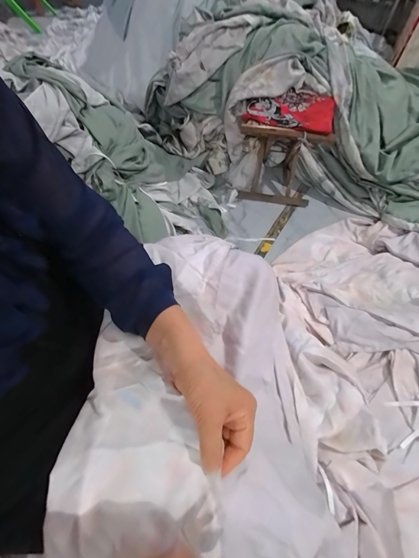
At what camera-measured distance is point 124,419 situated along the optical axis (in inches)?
12.01

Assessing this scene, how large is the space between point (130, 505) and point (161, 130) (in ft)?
4.098

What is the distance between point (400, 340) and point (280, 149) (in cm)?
82.2

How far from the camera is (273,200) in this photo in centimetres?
113.9

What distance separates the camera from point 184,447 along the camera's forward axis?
28.1 centimetres

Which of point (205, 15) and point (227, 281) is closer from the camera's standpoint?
point (227, 281)

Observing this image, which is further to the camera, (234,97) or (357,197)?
(357,197)

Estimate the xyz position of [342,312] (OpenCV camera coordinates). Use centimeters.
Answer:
(37.8, 9.6, 77.1)

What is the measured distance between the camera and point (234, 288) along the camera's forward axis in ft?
1.351

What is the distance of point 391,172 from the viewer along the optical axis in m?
1.057

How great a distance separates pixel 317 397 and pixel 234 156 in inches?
37.01

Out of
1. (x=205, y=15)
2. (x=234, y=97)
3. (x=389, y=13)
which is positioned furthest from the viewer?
(x=389, y=13)

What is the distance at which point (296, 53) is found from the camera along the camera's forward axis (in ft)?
3.189

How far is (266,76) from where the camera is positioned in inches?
39.29

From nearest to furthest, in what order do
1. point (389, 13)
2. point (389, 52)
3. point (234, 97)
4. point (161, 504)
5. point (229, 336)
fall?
point (161, 504) → point (229, 336) → point (234, 97) → point (389, 52) → point (389, 13)

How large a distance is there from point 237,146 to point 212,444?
109.5 centimetres

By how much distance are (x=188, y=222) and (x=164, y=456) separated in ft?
2.725

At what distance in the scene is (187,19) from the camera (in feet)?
3.701

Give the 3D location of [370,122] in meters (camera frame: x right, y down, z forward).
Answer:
(0.603, -0.586, 1.019)

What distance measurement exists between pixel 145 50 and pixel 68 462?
64.22 inches

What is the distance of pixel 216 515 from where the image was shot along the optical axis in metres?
0.259

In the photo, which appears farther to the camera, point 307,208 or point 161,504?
point 307,208

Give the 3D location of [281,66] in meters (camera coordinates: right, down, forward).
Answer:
(0.257, -0.766, 0.978)
